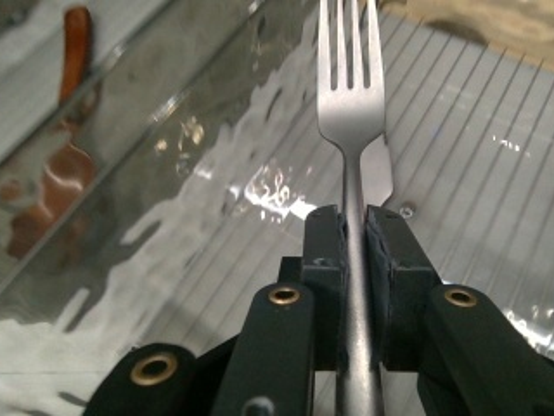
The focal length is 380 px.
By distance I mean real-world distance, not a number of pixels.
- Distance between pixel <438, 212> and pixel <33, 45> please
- 269 mm
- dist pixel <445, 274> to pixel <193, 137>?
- 117 mm
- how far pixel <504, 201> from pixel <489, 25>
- 105 mm
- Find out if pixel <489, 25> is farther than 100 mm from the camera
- yes
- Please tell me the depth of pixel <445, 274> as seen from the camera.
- 156 mm
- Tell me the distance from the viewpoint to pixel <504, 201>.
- 164 mm
